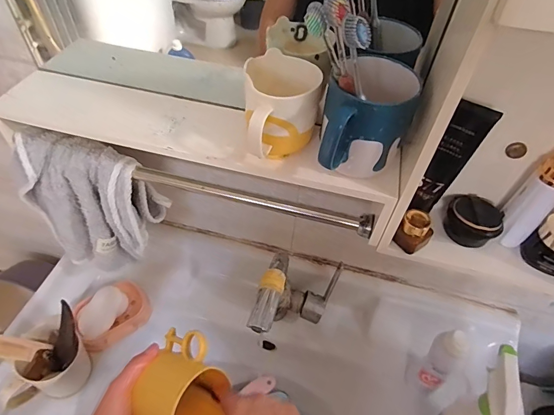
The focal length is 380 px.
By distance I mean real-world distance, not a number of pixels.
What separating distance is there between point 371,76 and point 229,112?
0.559 feet

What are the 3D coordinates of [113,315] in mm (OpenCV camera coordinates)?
(-288, 189, 680)

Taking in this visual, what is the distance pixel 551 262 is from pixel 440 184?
16.0 centimetres

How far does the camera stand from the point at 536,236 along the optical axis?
44.9cm

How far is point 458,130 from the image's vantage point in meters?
0.378

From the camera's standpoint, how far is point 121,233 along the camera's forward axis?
56.2 centimetres

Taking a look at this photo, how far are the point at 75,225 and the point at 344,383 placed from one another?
529 millimetres

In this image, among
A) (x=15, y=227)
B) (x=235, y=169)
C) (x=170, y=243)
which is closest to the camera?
(x=235, y=169)

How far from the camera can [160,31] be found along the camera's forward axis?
7.394 feet

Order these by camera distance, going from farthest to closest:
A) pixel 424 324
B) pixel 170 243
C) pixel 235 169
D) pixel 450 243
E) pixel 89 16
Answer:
pixel 89 16 → pixel 170 243 → pixel 424 324 → pixel 450 243 → pixel 235 169

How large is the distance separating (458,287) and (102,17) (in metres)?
1.951

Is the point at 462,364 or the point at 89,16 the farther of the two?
the point at 89,16

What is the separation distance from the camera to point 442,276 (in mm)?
640

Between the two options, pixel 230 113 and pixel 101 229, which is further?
pixel 101 229

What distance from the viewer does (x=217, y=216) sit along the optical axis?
697mm

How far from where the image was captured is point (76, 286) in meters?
0.709

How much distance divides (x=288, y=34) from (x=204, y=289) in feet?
1.680

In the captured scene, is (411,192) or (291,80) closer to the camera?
(411,192)

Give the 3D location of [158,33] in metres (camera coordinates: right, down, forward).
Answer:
(-0.715, -1.062, 2.226)

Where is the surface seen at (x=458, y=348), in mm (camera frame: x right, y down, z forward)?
(240, 184, 509)

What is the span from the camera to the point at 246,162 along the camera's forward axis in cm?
42.1

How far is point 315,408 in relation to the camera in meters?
0.698

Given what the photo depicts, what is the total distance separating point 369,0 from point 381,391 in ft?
1.992
